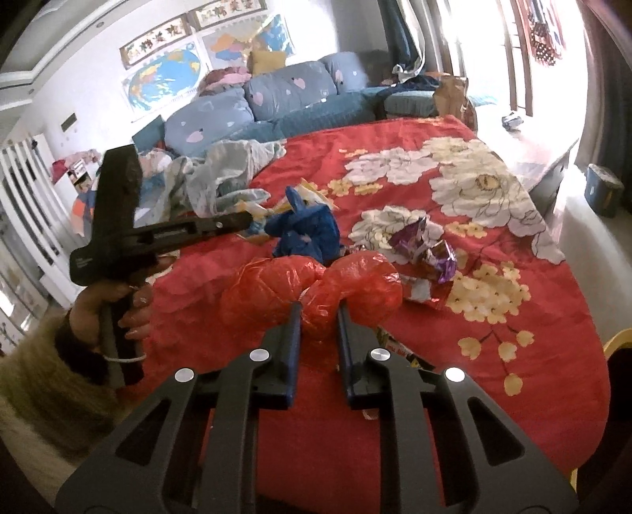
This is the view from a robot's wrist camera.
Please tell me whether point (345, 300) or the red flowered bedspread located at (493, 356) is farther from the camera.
the red flowered bedspread located at (493, 356)
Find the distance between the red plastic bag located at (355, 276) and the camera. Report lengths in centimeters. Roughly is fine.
12 centimeters
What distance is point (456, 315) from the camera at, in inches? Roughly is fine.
7 inches
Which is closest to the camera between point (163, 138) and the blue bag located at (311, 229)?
the blue bag located at (311, 229)
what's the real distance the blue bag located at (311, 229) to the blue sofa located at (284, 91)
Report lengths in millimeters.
2559 millimeters
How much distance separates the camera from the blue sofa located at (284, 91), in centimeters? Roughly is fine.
215 centimeters
